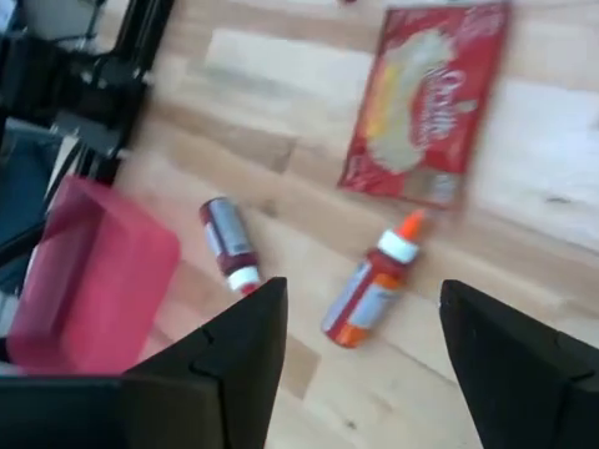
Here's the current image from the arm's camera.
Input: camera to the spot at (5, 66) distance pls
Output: The camera is 45.6 cm from the spot at (5, 66).
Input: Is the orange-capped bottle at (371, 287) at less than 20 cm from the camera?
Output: No.
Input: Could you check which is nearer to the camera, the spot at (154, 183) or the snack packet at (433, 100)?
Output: The snack packet at (433, 100).
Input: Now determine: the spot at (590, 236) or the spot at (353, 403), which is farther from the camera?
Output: The spot at (353, 403) is farther.
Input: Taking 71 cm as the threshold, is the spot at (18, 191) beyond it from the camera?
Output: Yes.
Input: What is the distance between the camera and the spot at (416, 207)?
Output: About 30.6 cm.
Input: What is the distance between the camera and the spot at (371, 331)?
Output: It's about 32.9 cm away.
